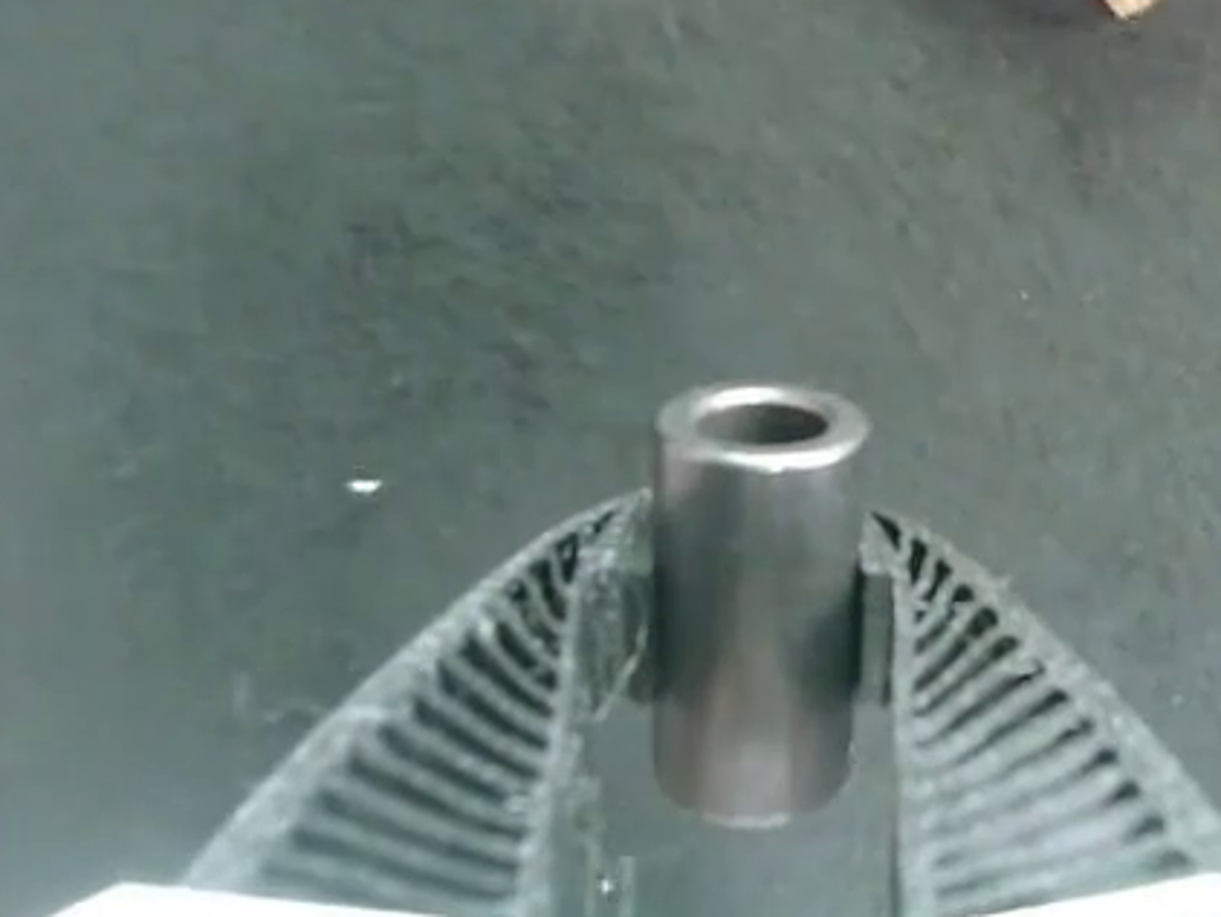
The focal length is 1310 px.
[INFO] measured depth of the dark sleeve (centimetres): 11.8
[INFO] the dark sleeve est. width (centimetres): 2.0
